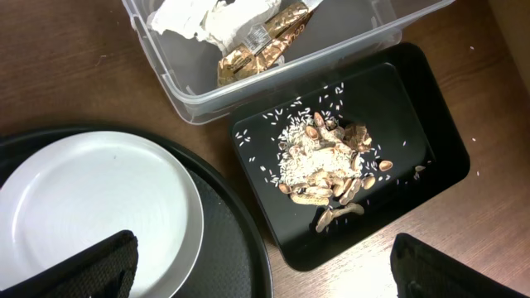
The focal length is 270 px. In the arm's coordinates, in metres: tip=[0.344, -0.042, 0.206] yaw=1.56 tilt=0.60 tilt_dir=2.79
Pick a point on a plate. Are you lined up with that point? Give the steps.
Plate: pixel (102, 185)
Where the gripper would land if it went straight down: (221, 204)
Error right in the image ≈ -0.121 m
Error up in the image ≈ 0.021 m
Image right, in the arm's axes = (cos(yaw), sin(yaw)) = (cos(1.56), sin(1.56)) = (0.011, 1.000)
Image up, in the arm's axes = (-sin(yaw), cos(yaw)) = (-1.000, 0.011)
Move = error right × image right + error up × image up = -0.121 × (0.011, 1.000) + 0.021 × (-1.000, 0.011) = (-0.022, -0.121) m
Target = tip + move = (0.344, -0.042) + (-0.022, -0.121) = (0.322, -0.163) m
Length of the move = √((-0.022)² + (-0.121)²) = 0.123 m
Lined up (within 0.02 m)? 0.123 ≥ 0.02, so no
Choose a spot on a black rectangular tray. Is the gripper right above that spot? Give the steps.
Black rectangular tray: pixel (389, 98)
Where the gripper would land if it went straight down: (221, 204)
Error right in the image ≈ 0.223 m
Error up in the image ≈ 0.138 m
Image right, in the arm's axes = (cos(yaw), sin(yaw)) = (cos(1.56), sin(1.56)) = (0.011, 1.000)
Image up, in the arm's axes = (-sin(yaw), cos(yaw)) = (-1.000, 0.011)
Move = error right × image right + error up × image up = 0.223 × (0.011, 1.000) + 0.138 × (-1.000, 0.011) = (-0.136, 0.225) m
Target = tip + move = (0.344, -0.042) + (-0.136, 0.225) = (0.208, 0.183) m
Length of the move = √((-0.136)² + 0.225²) = 0.263 m
Lined up (within 0.02 m)? 0.263 ≥ 0.02, so no
